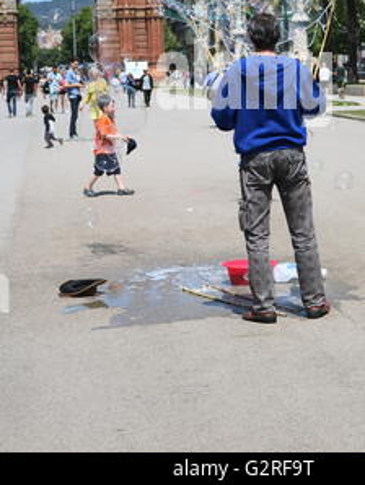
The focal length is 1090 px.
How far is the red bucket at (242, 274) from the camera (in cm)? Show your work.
Opposite edges: (222, 266), (277, 262)
Real size: about 38.1 cm
Apparent size = sqrt((277 - 222)^2 + (266 - 262)^2) = 55 px
Distance = focal length * real size / apparent size = 1090 * 38.1 / 55 = 755.1 cm
